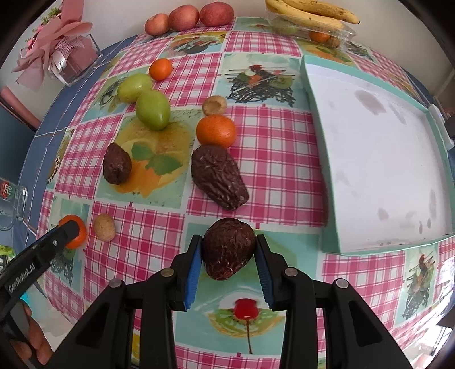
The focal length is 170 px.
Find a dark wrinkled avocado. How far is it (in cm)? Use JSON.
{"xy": [228, 251], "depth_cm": 10.3}
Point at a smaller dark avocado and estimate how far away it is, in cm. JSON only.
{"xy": [117, 167], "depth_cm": 13.8}
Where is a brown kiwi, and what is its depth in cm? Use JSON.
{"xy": [215, 105], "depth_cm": 15.4}
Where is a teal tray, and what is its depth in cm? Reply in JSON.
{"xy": [330, 198], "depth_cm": 11.2}
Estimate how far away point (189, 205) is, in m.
0.148
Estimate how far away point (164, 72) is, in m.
0.186
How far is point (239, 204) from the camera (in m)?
0.129
